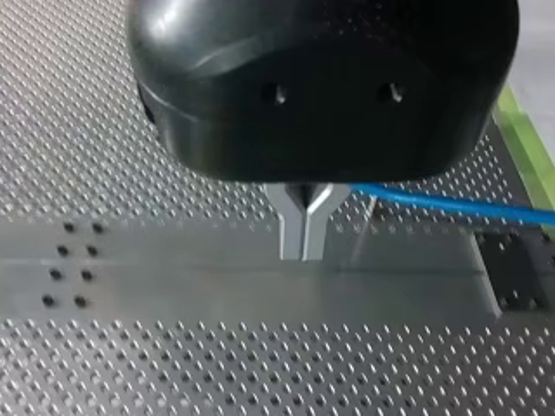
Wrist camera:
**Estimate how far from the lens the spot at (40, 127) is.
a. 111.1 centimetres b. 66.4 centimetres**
b

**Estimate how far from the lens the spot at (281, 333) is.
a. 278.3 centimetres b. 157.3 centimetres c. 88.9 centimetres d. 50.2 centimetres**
d

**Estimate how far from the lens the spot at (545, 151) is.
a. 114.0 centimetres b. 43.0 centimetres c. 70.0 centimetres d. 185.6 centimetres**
c

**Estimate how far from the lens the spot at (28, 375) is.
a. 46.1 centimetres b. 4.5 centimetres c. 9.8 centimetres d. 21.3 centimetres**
a

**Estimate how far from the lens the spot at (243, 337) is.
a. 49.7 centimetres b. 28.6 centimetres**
a

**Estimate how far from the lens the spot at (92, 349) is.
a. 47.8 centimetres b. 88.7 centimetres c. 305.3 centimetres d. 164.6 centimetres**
a

